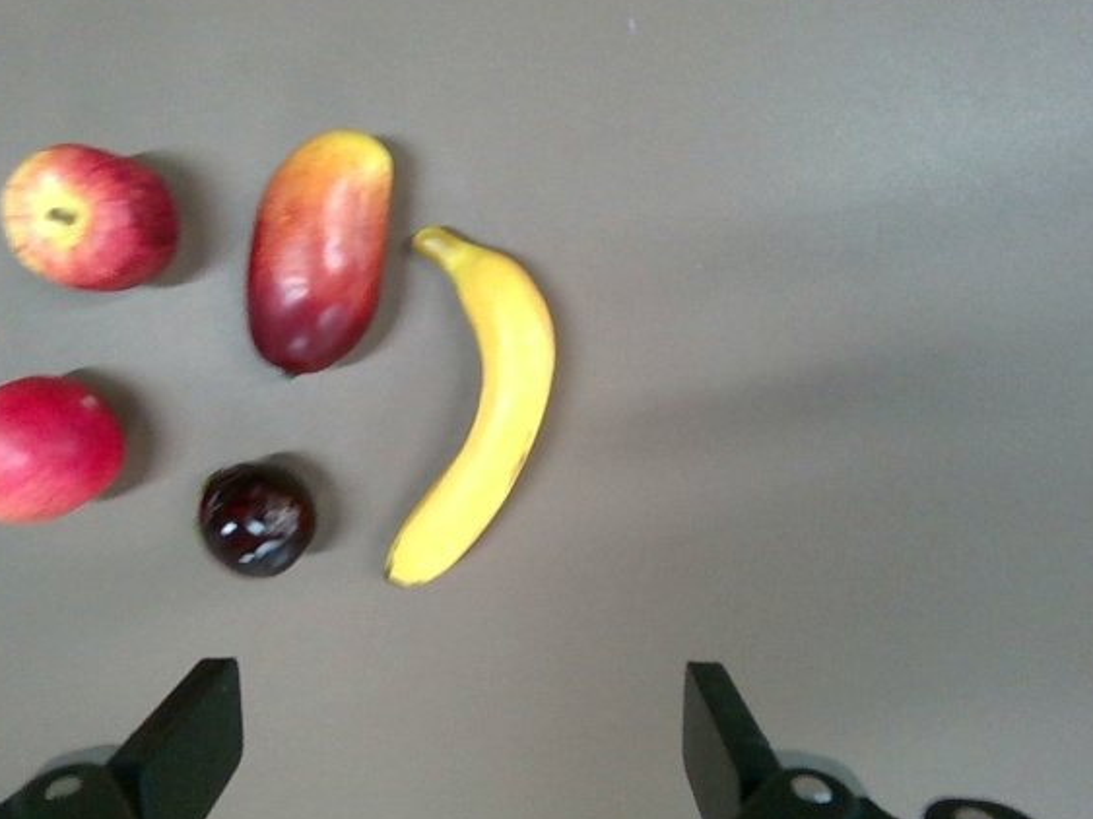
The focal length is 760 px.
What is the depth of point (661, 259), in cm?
39.2
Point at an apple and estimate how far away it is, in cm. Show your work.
Location: (88, 216)
Edges: (69, 287), (108, 154)
Size in pixels = sqrt((108 - 69)**2 + (287 - 154)**2) = 139 px
Real size ~ 6.5 cm
Depth = focal length * real size / size in pixels = 760 * 6.5 / 139 = 35.5 cm
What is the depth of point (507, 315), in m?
0.371
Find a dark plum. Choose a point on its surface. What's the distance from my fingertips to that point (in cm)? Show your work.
Where the fingertips would meet: pixel (461, 700), depth ~ 16.4 cm
Dark plum: pixel (259, 519), depth ~ 37.9 cm
Forward = object depth - fingertip depth = 37.9 - 16.4 = 21.5 cm
Right of the fingertips ~ -11.6 cm
Down from the fingertips ~ -1.0 cm
Straight-line distance = sqrt(forward**2 + right**2 + down**2) = sqrt(21.5**2 + (-11.6)**2 + (-1.0)**2) = 24.5 cm
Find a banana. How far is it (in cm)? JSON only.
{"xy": [486, 408], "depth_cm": 38.0}
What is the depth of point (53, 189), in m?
0.340
